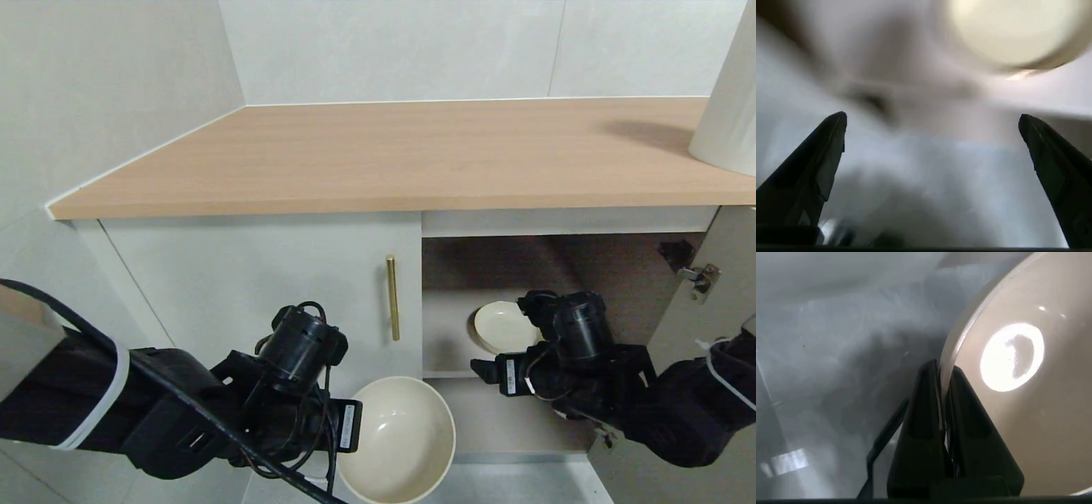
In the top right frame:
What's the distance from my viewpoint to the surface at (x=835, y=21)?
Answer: 11.1 in.
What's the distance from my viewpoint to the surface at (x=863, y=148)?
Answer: 27.1 in.
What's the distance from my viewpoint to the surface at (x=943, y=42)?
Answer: 10.1 in.
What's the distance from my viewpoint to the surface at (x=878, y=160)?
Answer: 26.5 in.
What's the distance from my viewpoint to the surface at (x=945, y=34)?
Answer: 10.1 in.
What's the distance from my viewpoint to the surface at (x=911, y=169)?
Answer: 25.8 in.
